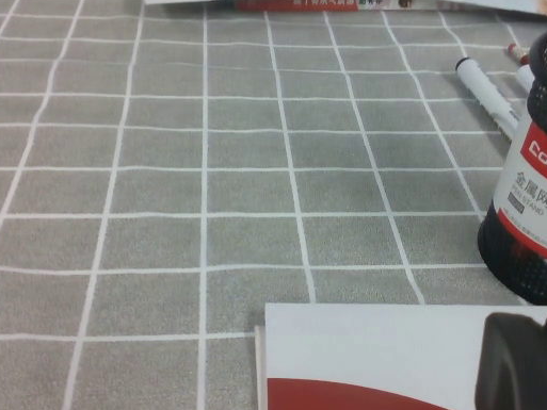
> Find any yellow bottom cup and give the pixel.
not in view
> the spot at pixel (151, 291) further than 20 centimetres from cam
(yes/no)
yes
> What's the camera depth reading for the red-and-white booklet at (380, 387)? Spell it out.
twenty-five centimetres
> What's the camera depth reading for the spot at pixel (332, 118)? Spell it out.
forty-one centimetres
